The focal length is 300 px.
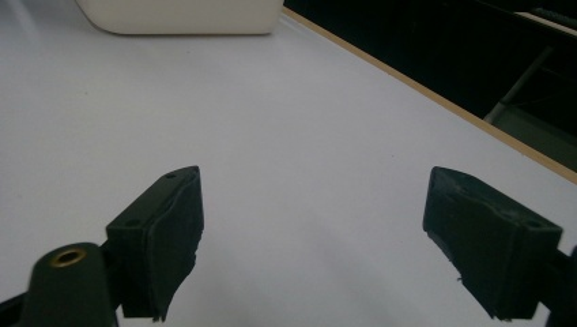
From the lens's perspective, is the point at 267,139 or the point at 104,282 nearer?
the point at 104,282

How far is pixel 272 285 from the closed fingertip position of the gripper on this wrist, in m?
0.07

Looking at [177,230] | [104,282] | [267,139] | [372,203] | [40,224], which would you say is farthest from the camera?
[267,139]

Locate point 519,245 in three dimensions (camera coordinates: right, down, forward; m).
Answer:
(0.049, 0.017, 0.062)

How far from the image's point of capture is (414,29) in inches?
54.16

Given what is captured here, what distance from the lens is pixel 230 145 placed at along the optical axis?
230 mm

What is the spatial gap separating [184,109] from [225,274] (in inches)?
5.90

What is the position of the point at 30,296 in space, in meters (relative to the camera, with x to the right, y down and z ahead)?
(-0.043, 0.022, 0.049)

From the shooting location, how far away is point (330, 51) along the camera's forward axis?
45.2cm

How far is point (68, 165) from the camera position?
17.7cm

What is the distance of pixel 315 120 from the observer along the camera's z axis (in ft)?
0.95

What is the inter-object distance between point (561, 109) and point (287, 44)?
1.52 m

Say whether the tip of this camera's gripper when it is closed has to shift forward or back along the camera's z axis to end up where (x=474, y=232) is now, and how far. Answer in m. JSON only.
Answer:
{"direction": "back", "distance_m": 0.039}

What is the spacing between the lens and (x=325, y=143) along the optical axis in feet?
0.86

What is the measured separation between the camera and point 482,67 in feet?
4.52

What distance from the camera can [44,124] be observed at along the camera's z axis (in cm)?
19.6

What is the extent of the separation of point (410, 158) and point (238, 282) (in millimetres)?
202

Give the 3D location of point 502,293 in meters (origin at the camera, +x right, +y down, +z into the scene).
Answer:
(0.048, 0.029, 0.066)

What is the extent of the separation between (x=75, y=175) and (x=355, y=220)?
0.18 m

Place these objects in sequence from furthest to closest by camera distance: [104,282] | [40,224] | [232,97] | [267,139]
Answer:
1. [232,97]
2. [267,139]
3. [40,224]
4. [104,282]

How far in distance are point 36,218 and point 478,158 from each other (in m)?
0.37

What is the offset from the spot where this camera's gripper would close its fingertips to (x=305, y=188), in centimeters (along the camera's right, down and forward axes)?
(0.4, 1.2, 10.2)

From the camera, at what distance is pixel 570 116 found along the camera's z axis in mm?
1308

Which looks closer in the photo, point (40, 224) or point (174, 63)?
point (40, 224)

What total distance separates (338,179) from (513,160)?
0.24 metres

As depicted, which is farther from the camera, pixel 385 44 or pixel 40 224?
pixel 385 44

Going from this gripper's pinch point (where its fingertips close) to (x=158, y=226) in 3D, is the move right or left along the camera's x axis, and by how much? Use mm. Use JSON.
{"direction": "left", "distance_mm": 37}
